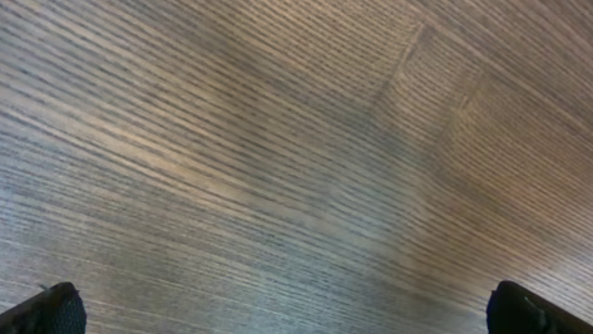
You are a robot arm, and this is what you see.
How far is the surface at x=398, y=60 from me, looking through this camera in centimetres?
The depth is 16.0 centimeters.
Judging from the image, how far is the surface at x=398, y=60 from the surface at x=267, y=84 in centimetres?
Close to 5.3 centimeters.
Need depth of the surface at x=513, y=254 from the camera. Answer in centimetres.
Somewhere near 21.2 centimeters.
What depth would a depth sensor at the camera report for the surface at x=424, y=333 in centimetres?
I'd estimate 20.9 centimeters.
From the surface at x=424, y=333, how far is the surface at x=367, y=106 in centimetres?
approx 12.4 centimeters
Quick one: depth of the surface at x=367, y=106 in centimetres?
Looks like 16.2 centimeters.
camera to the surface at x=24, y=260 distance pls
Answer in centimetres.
Estimated at 13.8 centimeters.
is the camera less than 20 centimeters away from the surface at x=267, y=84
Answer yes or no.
yes
